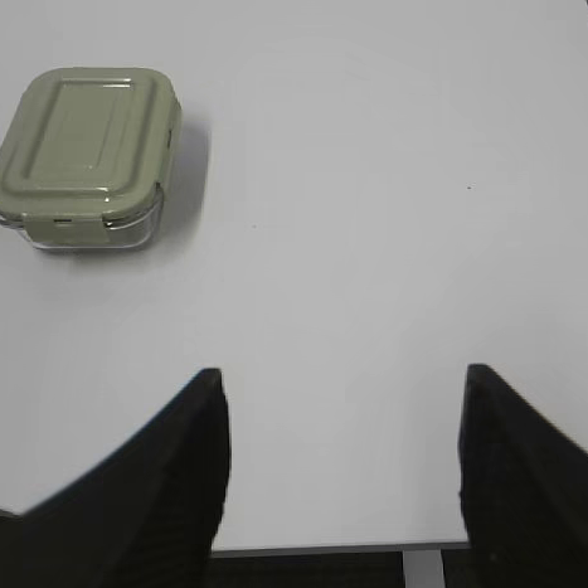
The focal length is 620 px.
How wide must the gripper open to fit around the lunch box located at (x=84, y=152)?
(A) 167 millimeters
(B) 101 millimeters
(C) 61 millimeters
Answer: (B)
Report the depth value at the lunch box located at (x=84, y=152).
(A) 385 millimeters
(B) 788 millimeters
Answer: (A)
